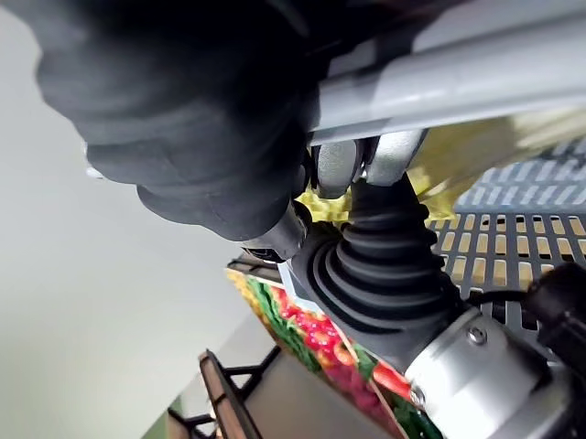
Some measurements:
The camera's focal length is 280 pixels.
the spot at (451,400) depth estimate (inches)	5.4
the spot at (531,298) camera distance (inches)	6.4
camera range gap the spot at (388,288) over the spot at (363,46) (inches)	3.7
